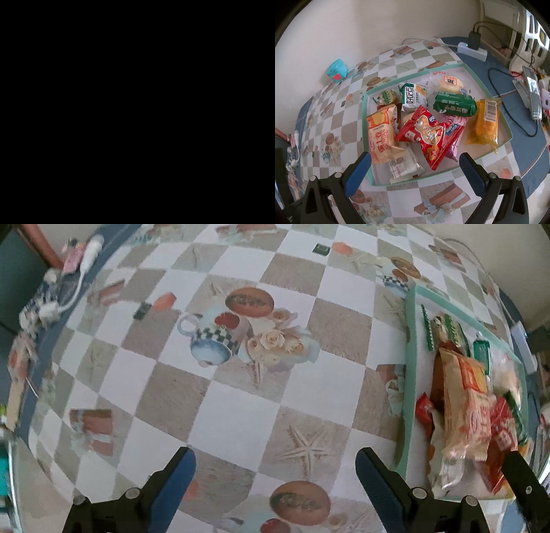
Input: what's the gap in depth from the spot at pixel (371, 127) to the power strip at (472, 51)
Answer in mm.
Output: I'd say 107 mm.
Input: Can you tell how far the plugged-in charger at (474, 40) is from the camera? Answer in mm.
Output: The plugged-in charger at (474, 40) sits about 236 mm away.
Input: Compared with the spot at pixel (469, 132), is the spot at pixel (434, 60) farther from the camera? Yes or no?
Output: Yes
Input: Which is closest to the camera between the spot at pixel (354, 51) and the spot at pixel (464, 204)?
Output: The spot at pixel (464, 204) is in front.
